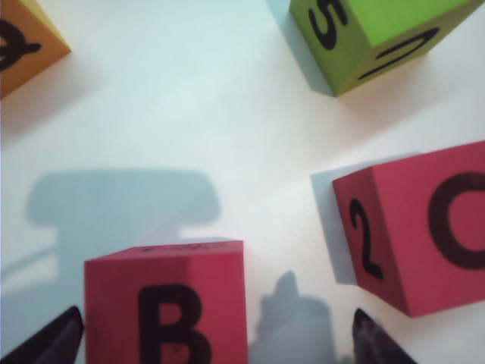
For the fingertips to be even with the lime-green block at [359, 39], the arm must advance seven centimetres.
To line the gripper up with the lime-green block at [359, 39], it needs to move five centimetres to the right.
The up/down offset of the lime-green block at [359, 39] from the tool axis, in the end effector's frame, is six centimetres up.
